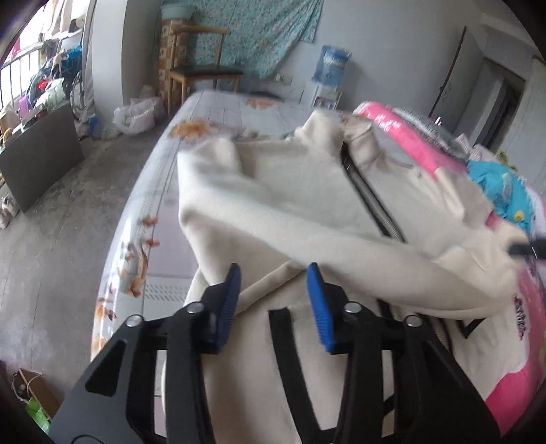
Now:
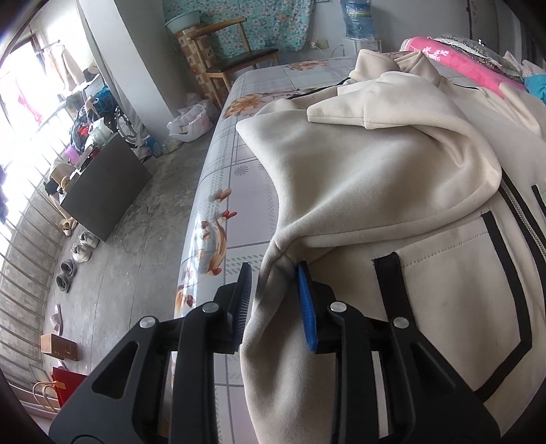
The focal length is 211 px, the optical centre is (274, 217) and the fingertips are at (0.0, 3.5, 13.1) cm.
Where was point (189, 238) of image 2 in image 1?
[113, 254]
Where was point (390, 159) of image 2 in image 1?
[302, 228]
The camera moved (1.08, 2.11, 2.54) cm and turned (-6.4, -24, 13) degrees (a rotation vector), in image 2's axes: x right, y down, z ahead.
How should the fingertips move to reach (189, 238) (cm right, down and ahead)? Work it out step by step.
Same point in image 1: (113, 254)
Lens distortion: too large to triangulate
Estimated depth ≈ 17.9 cm
Right of the camera ≈ -7.7 cm
Down from the camera ≈ 1.9 cm
Offset = (right, down, depth) − fingertips = (-7.7, 1.9, 17.9) − (0.0, 3.5, 13.1) = (-7.7, -1.6, 4.8) cm
If I closed now, would that point be between the fingertips? no
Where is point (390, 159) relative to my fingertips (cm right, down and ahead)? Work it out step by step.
Same point in image 1: (302, 228)
Lens distortion: too large to triangulate
Estimated depth ≈ 14.0 cm
Right of the camera ≈ 9.0 cm
Down from the camera ≈ -4.5 cm
Offset = (right, down, depth) − fingertips = (9.0, -4.5, 14.0) − (0.0, 3.5, 13.1) = (9.0, -8.0, 0.9) cm
If I closed now, would that point be between the fingertips? no
